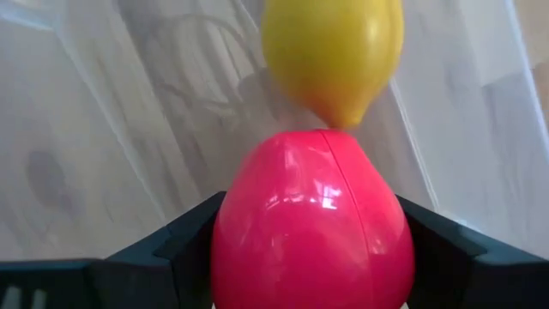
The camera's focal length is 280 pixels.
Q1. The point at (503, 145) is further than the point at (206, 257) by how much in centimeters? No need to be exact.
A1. ~5 centimeters

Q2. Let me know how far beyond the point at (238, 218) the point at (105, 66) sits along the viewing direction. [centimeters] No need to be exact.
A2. ~5 centimeters

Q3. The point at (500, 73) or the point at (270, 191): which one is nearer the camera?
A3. The point at (270, 191)

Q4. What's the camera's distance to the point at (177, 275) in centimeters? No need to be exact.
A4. ~6 centimeters

